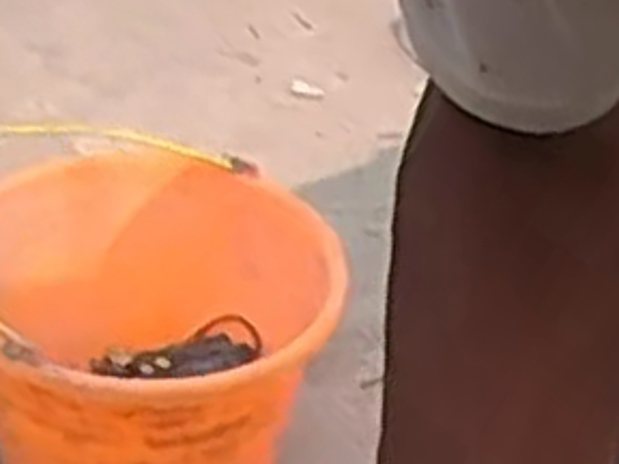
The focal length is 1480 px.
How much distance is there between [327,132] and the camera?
5.167 feet

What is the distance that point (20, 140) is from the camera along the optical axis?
1.12 m

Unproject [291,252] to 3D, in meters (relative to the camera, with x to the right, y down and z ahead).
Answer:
(-0.013, 0.016, 1.154)

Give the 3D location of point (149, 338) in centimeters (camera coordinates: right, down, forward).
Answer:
(-12.5, 8.4, 118.6)

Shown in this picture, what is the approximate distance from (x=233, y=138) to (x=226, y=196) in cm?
33.8

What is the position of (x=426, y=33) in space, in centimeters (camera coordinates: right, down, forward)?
(3.2, -5.5, 40.4)

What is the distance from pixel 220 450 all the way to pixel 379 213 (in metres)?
0.50

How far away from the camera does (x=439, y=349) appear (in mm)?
432

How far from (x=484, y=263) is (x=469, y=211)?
0.02 m

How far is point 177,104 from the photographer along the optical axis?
5.072 feet

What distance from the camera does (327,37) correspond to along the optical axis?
1.70 metres

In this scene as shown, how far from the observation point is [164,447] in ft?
3.39

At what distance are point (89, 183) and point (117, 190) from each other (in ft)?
0.09

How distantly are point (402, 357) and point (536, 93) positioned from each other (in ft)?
0.31

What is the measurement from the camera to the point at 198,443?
3.392ft

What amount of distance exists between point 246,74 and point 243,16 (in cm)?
11.7

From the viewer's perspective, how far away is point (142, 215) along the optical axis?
1.19m

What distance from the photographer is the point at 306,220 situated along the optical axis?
1141mm
